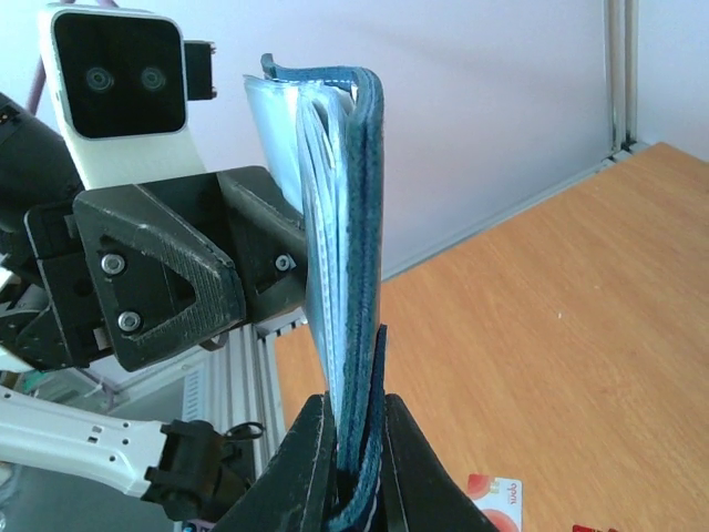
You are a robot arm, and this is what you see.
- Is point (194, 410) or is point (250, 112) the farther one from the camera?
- point (194, 410)
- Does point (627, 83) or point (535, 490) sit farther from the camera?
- point (627, 83)
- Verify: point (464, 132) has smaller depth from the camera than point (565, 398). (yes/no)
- no
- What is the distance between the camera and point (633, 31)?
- 618 millimetres
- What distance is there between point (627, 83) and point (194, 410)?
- 851 millimetres
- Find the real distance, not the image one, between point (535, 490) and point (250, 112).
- 550 millimetres
